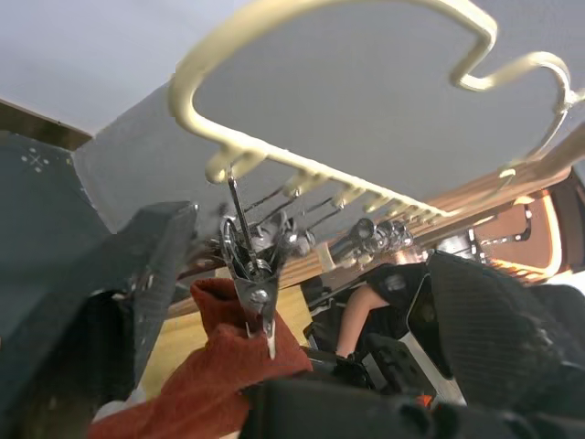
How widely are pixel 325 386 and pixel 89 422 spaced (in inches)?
1.85

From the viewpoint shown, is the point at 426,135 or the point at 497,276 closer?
the point at 497,276

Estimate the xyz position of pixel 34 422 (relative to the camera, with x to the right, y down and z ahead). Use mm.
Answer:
(-36, 29, 51)

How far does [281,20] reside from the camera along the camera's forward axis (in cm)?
11.0

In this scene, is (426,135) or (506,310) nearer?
(506,310)

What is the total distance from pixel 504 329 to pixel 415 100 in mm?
564

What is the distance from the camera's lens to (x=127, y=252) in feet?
0.22

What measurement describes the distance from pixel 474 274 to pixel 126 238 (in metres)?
0.08

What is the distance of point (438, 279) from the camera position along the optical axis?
9.8 centimetres

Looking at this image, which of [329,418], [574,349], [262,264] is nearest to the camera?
[329,418]

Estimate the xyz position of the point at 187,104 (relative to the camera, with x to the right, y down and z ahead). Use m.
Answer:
(-0.035, -0.038, 0.121)

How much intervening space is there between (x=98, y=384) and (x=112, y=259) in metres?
0.02

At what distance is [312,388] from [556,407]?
0.05 meters

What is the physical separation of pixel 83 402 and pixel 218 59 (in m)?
0.10

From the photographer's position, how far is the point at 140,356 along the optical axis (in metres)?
0.07

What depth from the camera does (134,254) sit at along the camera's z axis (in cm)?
6.6

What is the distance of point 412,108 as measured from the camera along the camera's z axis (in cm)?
57.9

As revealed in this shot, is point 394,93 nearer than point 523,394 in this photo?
No

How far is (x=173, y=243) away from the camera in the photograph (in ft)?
0.26

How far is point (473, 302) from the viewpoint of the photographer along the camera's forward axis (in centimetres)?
8.3

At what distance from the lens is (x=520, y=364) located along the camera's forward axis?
6.6 cm

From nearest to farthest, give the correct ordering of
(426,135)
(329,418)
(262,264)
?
(329,418)
(262,264)
(426,135)

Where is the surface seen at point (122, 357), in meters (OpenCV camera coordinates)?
(-0.031, 0.026, 0.066)
